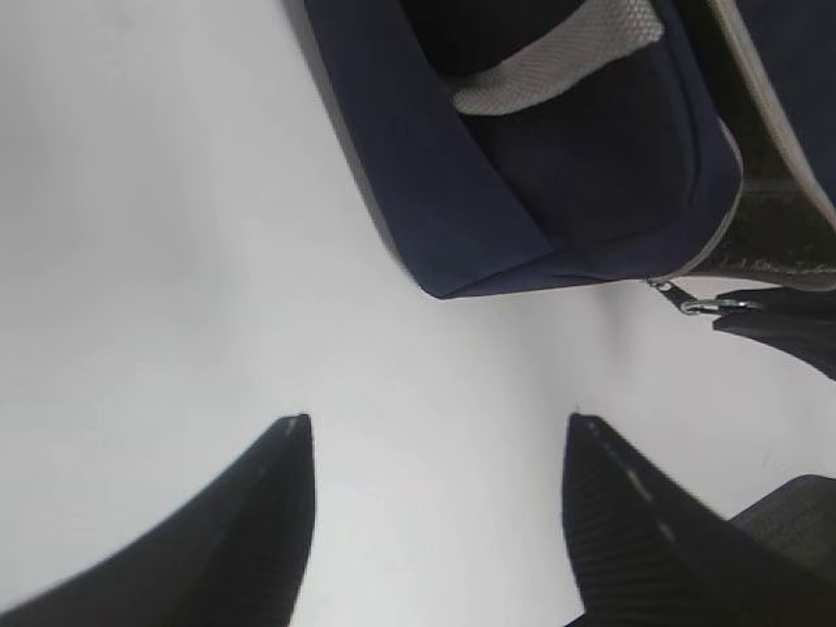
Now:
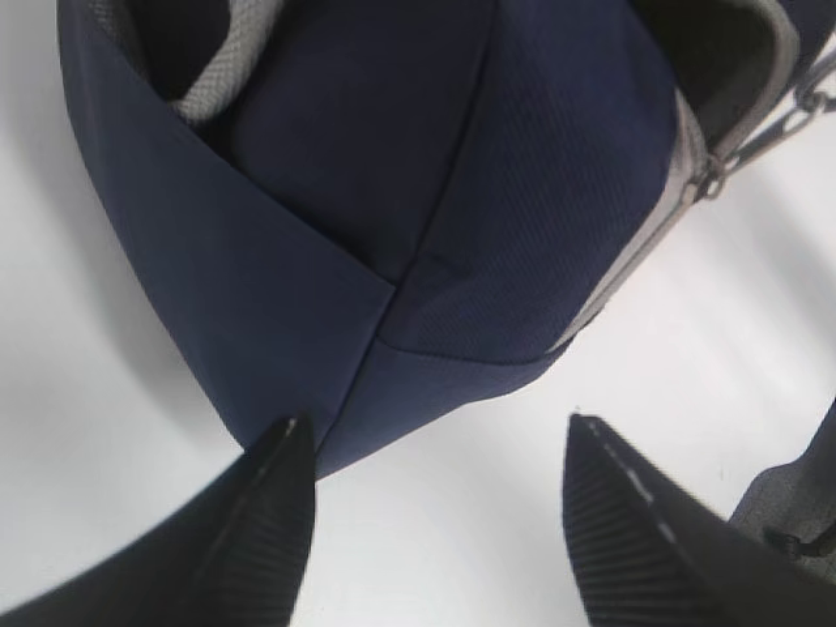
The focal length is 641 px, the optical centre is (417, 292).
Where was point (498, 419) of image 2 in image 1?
[575, 331]
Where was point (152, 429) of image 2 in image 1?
[295, 224]
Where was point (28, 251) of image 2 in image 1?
[244, 47]
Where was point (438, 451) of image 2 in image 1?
[513, 335]
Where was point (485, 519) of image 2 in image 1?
[534, 407]
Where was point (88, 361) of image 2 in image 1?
[264, 152]
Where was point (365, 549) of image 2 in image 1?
[427, 386]
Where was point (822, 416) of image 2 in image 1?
out of view
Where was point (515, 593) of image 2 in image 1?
[538, 477]
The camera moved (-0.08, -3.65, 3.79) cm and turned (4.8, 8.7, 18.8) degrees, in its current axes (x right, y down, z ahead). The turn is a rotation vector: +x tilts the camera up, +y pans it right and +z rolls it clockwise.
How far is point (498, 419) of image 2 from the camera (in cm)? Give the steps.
In image 1: (575, 331)
Lens distortion: small
With the camera's turn undone = (575, 331) rotated by (-4.8, -8.7, -18.8) degrees = (490, 346)
Parallax in y = 346 - 419 = -73 px
Pixels from centre = 346 - 292 = 54 px
Depth = (focal length * move down - pixels from centre * move ahead) / parallax = (641 * (-3.65) - 54 * 3.79) / (-73) = (-2339.65 - 204.66) / (-73) = -2544.31 / (-73) = 34.9 cm
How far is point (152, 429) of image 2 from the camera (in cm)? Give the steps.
In image 1: (295, 224)
Lens distortion: small
With the camera's turn undone = (295, 224) rotated by (-4.8, -8.7, -18.8) degrees = (185, 336)
Parallax in y = 336 - 429 = -93 px
Pixels from centre = 336 - 292 = 44 px
Depth = (focal length * move down - pixels from centre * move ahead) / parallax = (641 * (-3.65) - 44 * 3.79) / (-93) = (-2339.65 - 166.76) / (-93) = -2506.41 / (-93) = 27.0 cm
